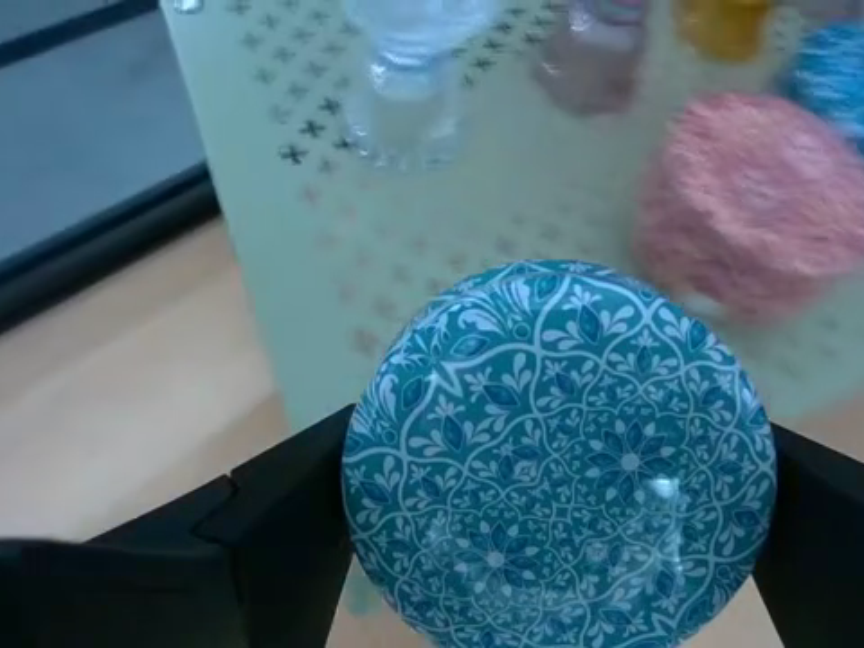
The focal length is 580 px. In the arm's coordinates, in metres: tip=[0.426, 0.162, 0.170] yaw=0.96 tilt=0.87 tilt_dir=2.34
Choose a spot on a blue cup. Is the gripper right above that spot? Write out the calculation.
Blue cup: at (558, 456)
Going straight down, the gripper lands at: (541, 431)
Offset right in the image ≈ -0.007 m (measured parallel to the ground, though from here the point appears right of the landing spot)
Offset up in the image ≈ -0.013 m
Image right, in the arm's axes = (cos(yaw), sin(yaw)) = (cos(0.96), sin(0.96)) = (0.574, 0.819)
Image up, in the arm's axes = (-sin(yaw), cos(yaw)) = (-0.819, 0.574)
Move = offset right × image right + offset up × image up = -0.007 × (0.574, 0.819) + (-0.013) × (-0.819, 0.574) = (0.007, -0.013) m
Target = tip + move = (0.426, 0.162) + (0.007, -0.013) = (0.433, 0.149) m
Length of the move = √(0.007² + (-0.013)²) = 0.015 m
Lined up (within 0.02 m)? 0.015 < 0.02, so yes
